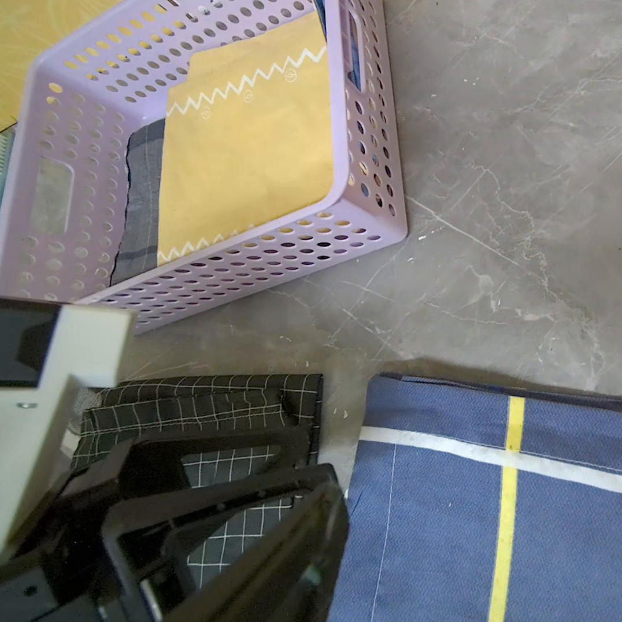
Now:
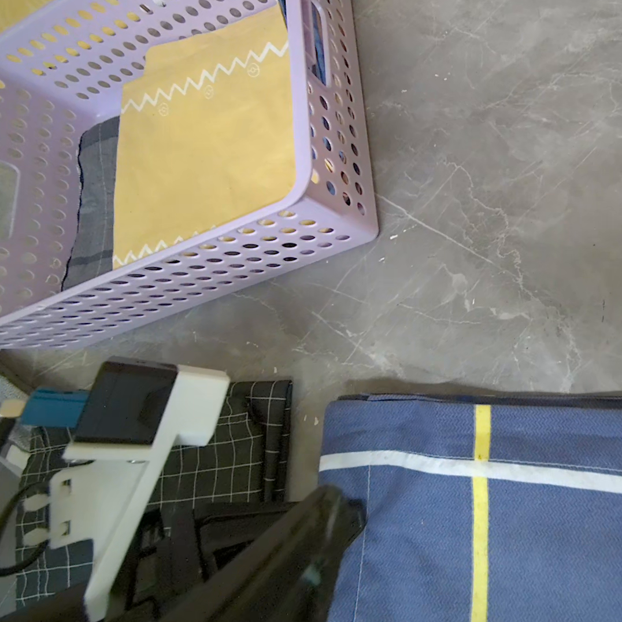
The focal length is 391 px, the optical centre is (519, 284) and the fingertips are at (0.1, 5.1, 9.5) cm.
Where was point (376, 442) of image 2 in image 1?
[405, 422]
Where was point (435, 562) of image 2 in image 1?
[459, 544]
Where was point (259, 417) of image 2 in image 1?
[292, 409]
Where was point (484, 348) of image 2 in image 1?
[509, 348]
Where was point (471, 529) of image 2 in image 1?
[498, 517]
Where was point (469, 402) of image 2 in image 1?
[503, 393]
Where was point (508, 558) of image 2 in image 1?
[533, 548]
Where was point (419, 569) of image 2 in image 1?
[444, 549]
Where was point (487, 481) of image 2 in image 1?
[517, 472]
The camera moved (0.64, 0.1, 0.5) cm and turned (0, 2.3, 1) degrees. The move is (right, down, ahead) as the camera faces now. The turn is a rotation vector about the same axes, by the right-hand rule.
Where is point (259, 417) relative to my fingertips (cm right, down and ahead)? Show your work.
In image 1: (292, 409)
Lens distortion: small
Corrected for the turn = (292, 409) rotated by (0, -2.3, -1) degrees = (273, 416)
Parallax in x = 273 - 259 = 14 px
Pixels from centre = 273 - 519 = -246 px
Depth = (focal length · move right - pixels from centre · move ahead) / parallax = (391 · 0.64 - (-246) · 0.5) / 14 = (250.24 - (-123)) / 14 = 373.24 / 14 = 26.7 cm
Right of the camera ≈ -17.9 cm
Down from the camera ≈ 8.5 cm
From the fingertips = (right, down, depth) - fingertips = (-17.9, 8.5, 26.7) - (0.1, 5.1, 9.5) = (-18.0, 3.4, 17.2) cm
Between the fingers? no
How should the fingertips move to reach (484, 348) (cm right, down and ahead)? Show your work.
In image 1: (509, 348)
Lens distortion: small
Corrected for the turn = (509, 348) rotated by (0, -2.3, -1) degrees = (494, 348)
Parallax in x = 494 - 484 = 10 px
Pixels from centre = 494 - 519 = -25 px
Depth = (focal length · move right - pixels from centre · move ahead) / parallax = (391 · 0.64 - (-25) · 0.5) / 10 = (250.24 - (-12.5)) / 10 = 262.74 / 10 = 26.3 cm
Right of the camera ≈ -2.3 cm
Down from the camera ≈ 4.0 cm
From the fingertips = (right, down, depth) - fingertips = (-2.3, 4.0, 26.3) - (0.1, 5.1, 9.5) = (-2.4, -1.1, 16.8) cm
Between the fingers? no
